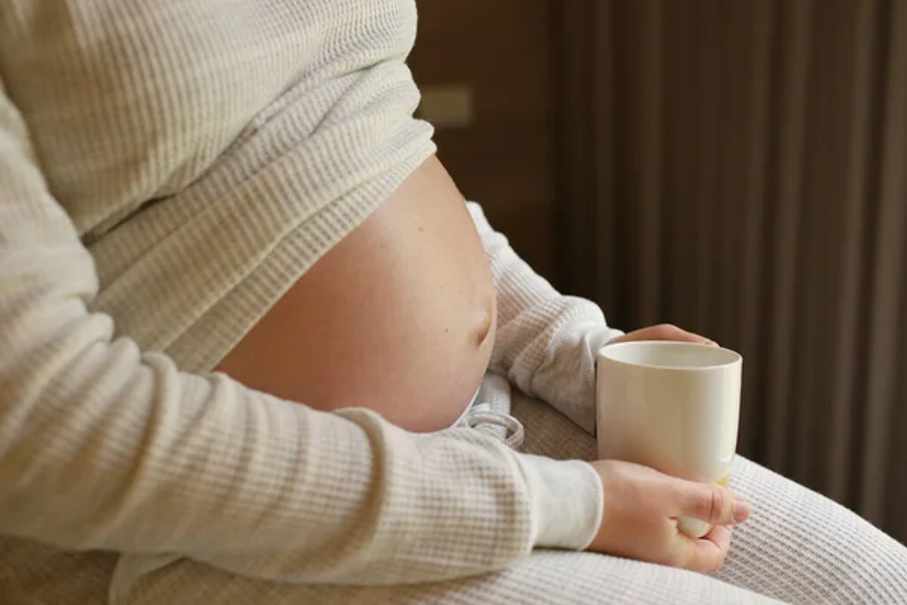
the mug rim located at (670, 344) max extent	0.09 metres.
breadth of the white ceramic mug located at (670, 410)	0.10 metres.
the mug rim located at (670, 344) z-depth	0.89 metres.
